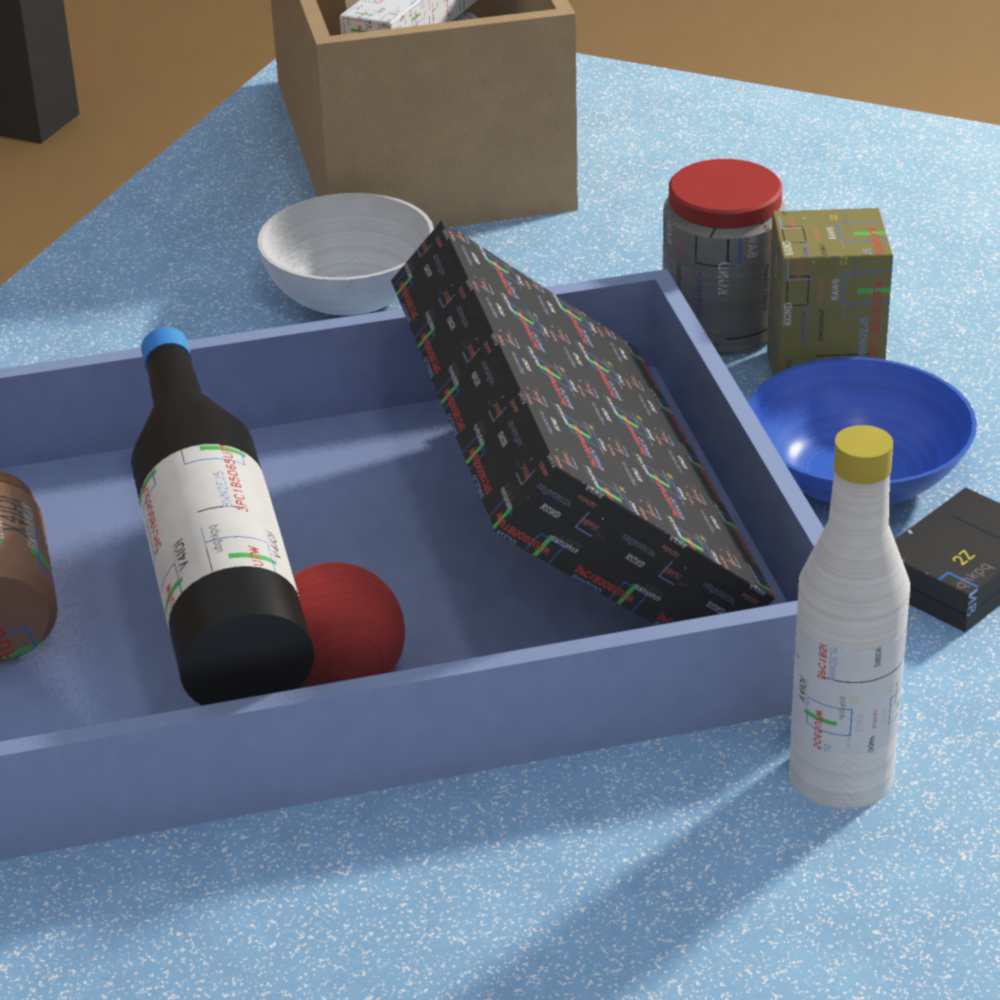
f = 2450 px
In terms of distance from the camera, does the bottle located at (850, 636) exceed the box located at (828, 286)?
No.
How much distance separates the camera from the bowl located at (867, 398), in meters?
That's 1.69 m.
How far are the spot at pixel (328, 835) and the bottle located at (850, 636) from each other, in meters?
Around 0.31 m, point to point.
Compute the depth of the spot at pixel (500, 617) in camera coordinates. Report lengths in meters.
Somewhere near 1.53 m.
What's the camera's distance to the spot at pixel (328, 835), in meters?
1.38 m.
